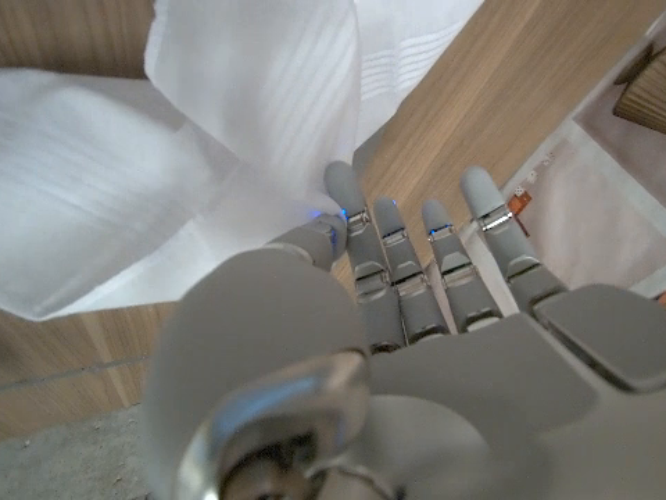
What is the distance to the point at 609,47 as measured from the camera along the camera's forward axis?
11.72 inches

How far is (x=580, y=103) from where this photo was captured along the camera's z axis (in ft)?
1.15

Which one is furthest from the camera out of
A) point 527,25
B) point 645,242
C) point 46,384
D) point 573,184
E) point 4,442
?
point 4,442

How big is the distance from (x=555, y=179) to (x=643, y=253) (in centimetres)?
12.5

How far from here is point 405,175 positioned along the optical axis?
355 mm

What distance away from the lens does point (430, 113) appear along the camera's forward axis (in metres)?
0.29

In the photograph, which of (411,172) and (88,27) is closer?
(88,27)

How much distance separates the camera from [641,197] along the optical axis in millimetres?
303

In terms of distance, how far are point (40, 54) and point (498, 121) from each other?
1.220ft

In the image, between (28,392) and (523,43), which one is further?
(28,392)

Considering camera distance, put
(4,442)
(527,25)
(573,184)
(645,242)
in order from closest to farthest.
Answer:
(527,25) → (645,242) → (573,184) → (4,442)

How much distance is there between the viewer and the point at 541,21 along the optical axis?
0.823 ft

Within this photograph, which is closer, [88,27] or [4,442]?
[88,27]

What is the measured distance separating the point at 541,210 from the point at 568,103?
0.404ft

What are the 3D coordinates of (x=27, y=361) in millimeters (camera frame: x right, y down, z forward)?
(-360, 123, 404)

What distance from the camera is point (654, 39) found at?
29.0cm

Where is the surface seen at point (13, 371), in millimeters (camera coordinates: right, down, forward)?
(-381, 135, 410)

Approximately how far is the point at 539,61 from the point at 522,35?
4.5 cm

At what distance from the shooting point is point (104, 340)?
42.6 cm

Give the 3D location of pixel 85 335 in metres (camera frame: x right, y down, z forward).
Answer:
(-0.296, 0.095, 0.403)

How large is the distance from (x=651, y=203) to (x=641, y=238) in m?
0.04

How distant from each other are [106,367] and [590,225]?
26.94 inches

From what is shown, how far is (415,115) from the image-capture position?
0.29 meters
